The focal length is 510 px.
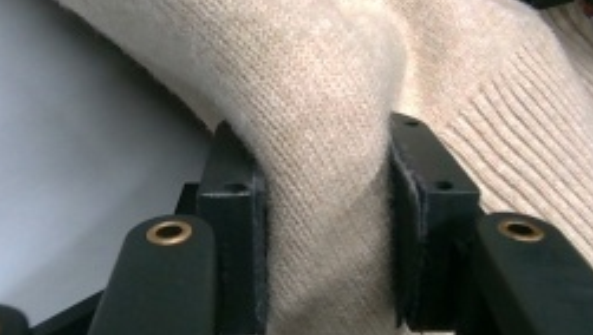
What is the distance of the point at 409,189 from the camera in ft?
0.293

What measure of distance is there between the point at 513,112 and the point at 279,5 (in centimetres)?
7.4

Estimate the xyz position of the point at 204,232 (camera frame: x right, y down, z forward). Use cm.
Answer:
(-1.4, 1.0, 7.8)

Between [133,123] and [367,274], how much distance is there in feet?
0.251

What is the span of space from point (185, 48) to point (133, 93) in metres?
0.052

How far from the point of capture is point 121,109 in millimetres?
138

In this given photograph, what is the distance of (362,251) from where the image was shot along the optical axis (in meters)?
0.098

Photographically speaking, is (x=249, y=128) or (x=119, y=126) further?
(x=119, y=126)

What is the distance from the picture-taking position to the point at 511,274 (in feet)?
0.230

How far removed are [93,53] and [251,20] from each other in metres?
0.069

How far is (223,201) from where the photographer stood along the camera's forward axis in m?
0.083

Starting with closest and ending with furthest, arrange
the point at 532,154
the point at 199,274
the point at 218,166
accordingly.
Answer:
the point at 199,274
the point at 218,166
the point at 532,154

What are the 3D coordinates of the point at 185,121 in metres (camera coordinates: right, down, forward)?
(-0.031, -0.013, 0.143)

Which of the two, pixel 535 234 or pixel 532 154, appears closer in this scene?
pixel 535 234

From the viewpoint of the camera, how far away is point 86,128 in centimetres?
13.1

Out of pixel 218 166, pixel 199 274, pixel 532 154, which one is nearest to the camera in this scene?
pixel 199 274

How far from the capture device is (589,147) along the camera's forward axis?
0.465 ft

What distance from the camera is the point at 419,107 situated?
13.8cm

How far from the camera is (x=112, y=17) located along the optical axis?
102 millimetres

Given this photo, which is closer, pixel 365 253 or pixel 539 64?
pixel 365 253

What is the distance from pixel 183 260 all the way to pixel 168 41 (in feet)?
0.151

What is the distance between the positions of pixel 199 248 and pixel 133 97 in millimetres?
80

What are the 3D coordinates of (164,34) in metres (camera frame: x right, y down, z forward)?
(-0.025, -0.025, 0.097)
